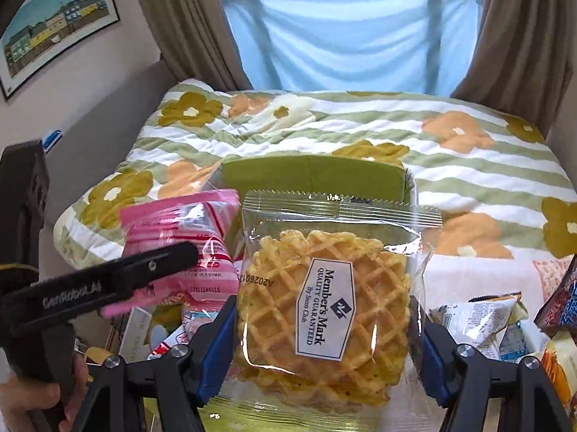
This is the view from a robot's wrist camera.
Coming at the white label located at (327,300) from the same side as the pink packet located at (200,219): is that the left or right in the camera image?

Left.

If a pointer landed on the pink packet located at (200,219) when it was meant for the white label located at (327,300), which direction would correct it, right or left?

Right.

